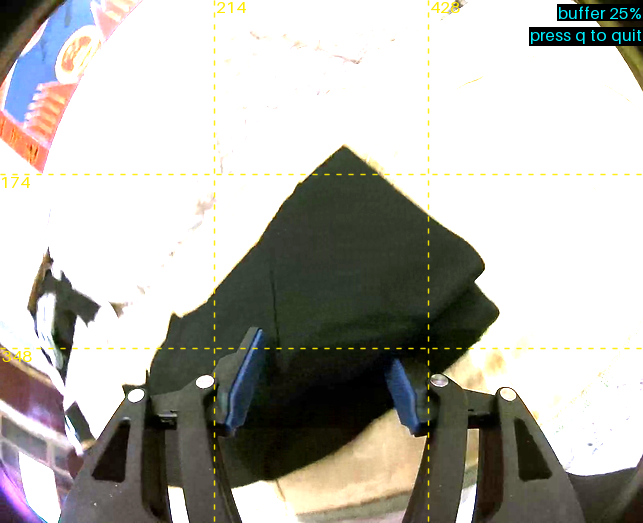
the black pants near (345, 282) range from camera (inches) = 5.1
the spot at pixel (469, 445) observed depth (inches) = 2.7
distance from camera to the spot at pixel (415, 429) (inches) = 2.4
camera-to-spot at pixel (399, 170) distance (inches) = 6.1
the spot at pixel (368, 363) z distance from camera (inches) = 4.0
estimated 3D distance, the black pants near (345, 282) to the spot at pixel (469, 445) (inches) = 4.0
